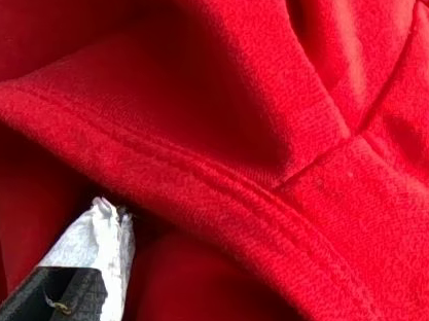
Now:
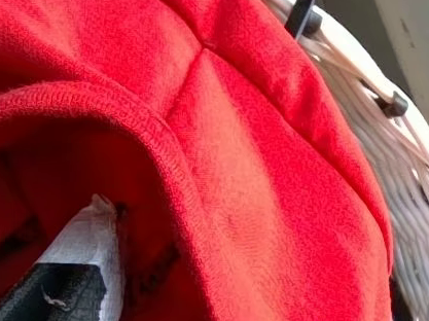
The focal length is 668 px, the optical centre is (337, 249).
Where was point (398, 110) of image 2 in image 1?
out of view
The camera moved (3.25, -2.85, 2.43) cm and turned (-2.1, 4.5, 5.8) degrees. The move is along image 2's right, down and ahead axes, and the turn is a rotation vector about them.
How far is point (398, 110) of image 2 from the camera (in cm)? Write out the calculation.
Match in image 1: out of view, so can't triangulate
Estimated depth ≈ 22.7 cm
